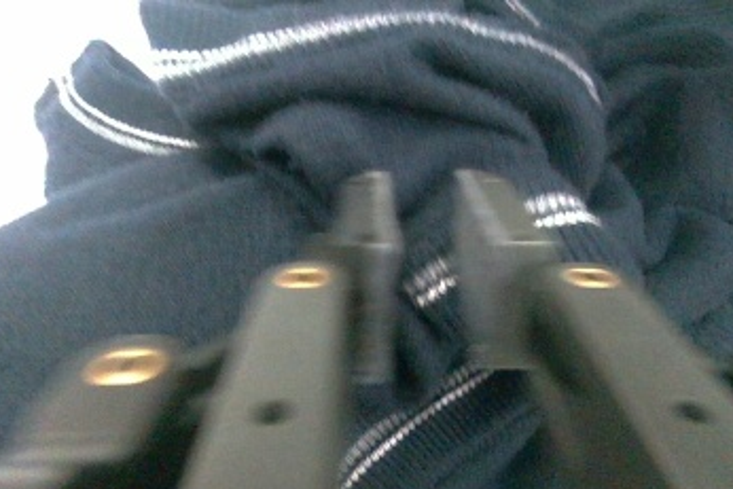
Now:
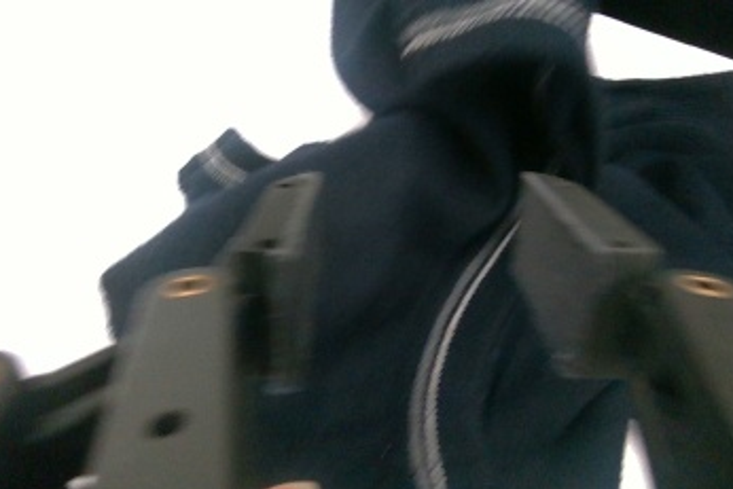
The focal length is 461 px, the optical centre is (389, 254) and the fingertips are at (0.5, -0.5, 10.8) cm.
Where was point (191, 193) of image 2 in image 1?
[51, 132]
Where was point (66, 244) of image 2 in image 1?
out of view
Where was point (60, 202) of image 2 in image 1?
out of view
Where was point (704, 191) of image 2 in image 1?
[713, 117]
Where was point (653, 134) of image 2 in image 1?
[658, 41]
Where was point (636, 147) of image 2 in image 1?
[637, 58]
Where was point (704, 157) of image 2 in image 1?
[718, 72]
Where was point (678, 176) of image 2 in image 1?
[685, 97]
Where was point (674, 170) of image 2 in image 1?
[681, 89]
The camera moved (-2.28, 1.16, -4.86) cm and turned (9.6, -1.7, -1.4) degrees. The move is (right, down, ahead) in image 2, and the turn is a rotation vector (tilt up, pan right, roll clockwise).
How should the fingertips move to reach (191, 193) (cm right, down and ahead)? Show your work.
In image 1: (51, 132)
Lens distortion: small
Corrected for the turn = (51, 132) rotated by (-9.6, 1.7, 1.4) degrees = (83, 206)
Parallax in x = 83 − 191 = -108 px
Pixels from centre = 83 − 389 = -306 px
Depth = (focal length × move right − pixels from centre × move ahead) ÷ parallax = (461 × (-2.28) − (-306) × (-4.86)) ÷ (-108) = (-1051.08 − 1487.16) ÷ (-108) = -2538.24 ÷ (-108) = 23.5 cm
Right of the camera = (x − centre x) × depth ÷ focal length = (191 − 389) × 23.5 ÷ 461 = -10.1 cm
Down from the camera = (y − centre y) × depth ÷ focal length = (193 − 254) × 23.5 ÷ 461 = -3.1 cm
From the fingertips = (right, down, depth) − fingertips = (-10.1, -3.1, 23.5) − (0.5, -0.5, 10.8) = (-10.6, -2.6, 12.7) cm
Between the fingers? no
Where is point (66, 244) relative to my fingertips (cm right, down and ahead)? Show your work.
In image 1: out of view, so can't triangulate
Depth ≈ 23.0 cm
Right of the camera ≈ -16.3 cm
Down from the camera ≈ -0.5 cm
From the fingertips = (right, down, depth) − fingertips = (-16.3, -0.5, 23.0) − (0.5, -0.5, 10.8) = (-16.8, 0.0, 12.2) cm
Between the fingers? no
